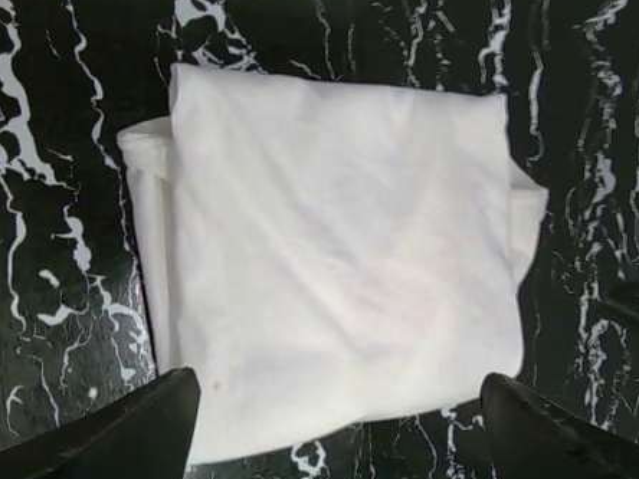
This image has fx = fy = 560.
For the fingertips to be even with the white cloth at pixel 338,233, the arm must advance 16.8 centimeters.
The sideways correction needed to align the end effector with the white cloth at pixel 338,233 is 0.3 centimeters left.
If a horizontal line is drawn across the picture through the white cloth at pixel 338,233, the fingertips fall below it.
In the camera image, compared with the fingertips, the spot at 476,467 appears lower.
